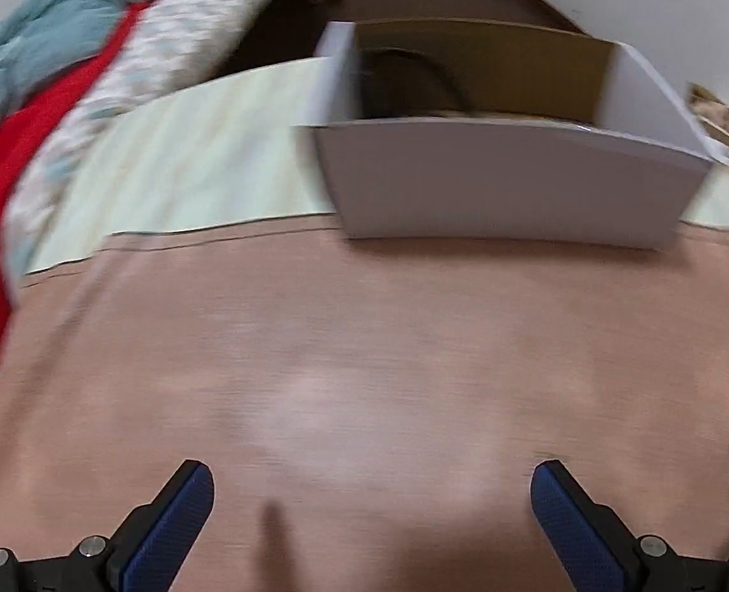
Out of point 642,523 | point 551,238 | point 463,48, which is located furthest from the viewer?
point 463,48

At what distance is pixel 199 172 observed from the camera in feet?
0.796

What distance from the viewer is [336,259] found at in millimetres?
191

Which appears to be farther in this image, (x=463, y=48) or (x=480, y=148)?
(x=463, y=48)

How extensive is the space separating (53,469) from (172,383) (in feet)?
0.319

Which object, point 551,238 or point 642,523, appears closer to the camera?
point 642,523

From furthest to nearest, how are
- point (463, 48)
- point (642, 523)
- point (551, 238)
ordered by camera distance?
point (463, 48) → point (551, 238) → point (642, 523)

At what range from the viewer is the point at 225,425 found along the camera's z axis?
155 millimetres

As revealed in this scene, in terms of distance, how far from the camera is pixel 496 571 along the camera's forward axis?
112 mm

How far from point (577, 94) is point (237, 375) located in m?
0.270

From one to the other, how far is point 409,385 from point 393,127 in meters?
0.100

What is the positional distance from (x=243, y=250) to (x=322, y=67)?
4.06 inches

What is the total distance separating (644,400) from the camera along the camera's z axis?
0.136 metres

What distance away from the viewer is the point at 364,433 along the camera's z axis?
0.147 meters

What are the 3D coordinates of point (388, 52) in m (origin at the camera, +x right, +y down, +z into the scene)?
(0.014, -0.150, 0.205)

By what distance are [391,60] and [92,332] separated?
23.9cm

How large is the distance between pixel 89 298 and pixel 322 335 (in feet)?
0.513

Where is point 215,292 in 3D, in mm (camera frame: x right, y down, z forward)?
(-76, -3, 191)

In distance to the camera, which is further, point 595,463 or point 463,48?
point 463,48

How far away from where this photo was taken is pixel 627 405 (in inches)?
5.36

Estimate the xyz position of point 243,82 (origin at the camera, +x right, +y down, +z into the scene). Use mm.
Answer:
(-109, -199, 311)

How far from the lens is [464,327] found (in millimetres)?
165

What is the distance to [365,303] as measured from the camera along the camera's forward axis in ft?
0.579
